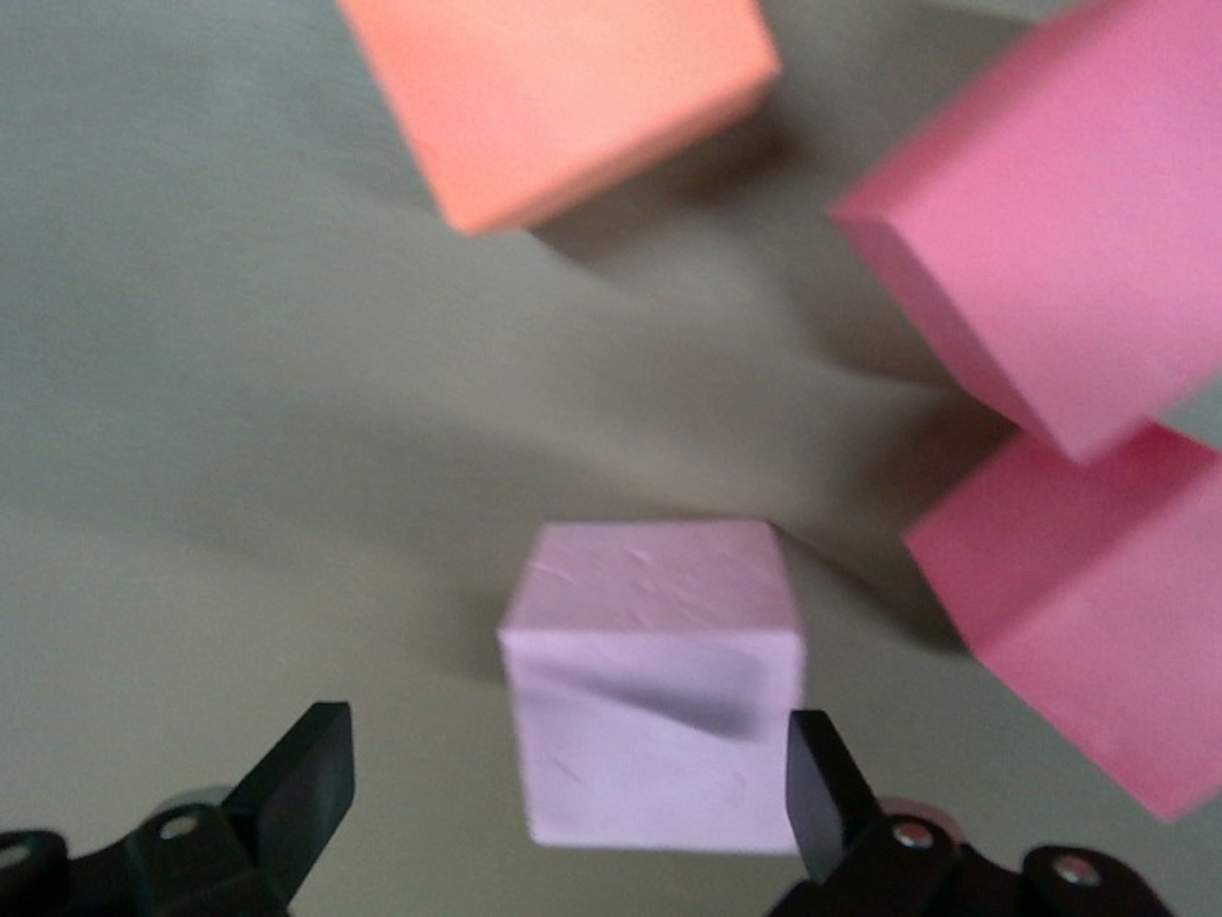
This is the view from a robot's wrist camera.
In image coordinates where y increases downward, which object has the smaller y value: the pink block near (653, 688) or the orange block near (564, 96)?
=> The orange block
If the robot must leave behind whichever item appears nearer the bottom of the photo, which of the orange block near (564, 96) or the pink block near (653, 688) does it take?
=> The orange block
